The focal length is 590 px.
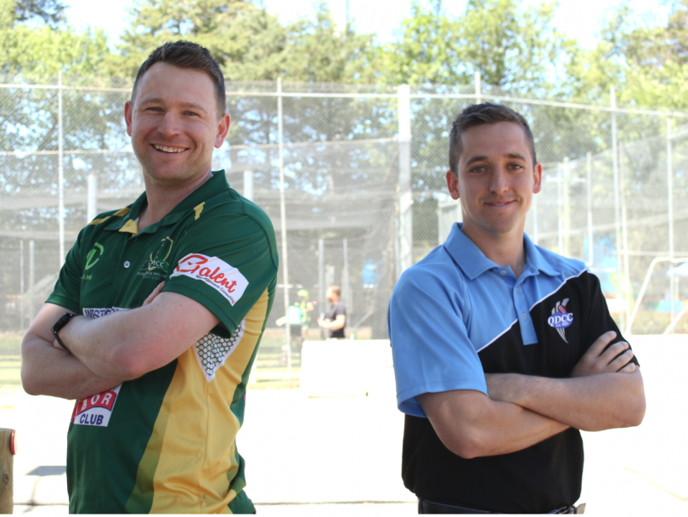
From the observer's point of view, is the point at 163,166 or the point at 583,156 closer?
the point at 163,166

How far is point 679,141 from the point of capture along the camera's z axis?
12.2 metres

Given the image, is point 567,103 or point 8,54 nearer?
point 567,103

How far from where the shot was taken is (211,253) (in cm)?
168

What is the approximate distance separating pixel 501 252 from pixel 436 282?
349mm

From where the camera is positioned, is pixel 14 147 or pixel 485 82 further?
pixel 485 82

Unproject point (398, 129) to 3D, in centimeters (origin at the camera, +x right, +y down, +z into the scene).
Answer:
(97, -229, 1047)

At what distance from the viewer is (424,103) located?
10.6 metres

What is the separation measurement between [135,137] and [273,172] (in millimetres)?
8406

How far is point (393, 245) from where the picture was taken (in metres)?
10.4

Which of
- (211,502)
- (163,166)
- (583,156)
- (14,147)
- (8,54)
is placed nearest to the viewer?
(211,502)

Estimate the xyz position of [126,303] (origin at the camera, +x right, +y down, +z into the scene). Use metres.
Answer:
(-0.64, 0.13, 1.73)

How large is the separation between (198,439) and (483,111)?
1.48 m

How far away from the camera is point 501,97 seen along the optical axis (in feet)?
34.5

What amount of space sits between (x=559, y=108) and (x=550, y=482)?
1098cm

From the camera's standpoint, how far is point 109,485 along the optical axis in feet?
5.10

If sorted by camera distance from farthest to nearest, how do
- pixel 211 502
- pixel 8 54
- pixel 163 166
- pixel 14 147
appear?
pixel 8 54 > pixel 14 147 > pixel 163 166 > pixel 211 502

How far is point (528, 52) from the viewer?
26891mm

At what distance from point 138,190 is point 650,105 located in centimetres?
2183

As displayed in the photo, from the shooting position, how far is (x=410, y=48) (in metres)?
25.1

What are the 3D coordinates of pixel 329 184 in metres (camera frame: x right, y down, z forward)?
(-0.25, -1.32, 10.41)

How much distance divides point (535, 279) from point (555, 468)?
62 centimetres

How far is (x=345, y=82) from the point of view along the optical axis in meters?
31.1
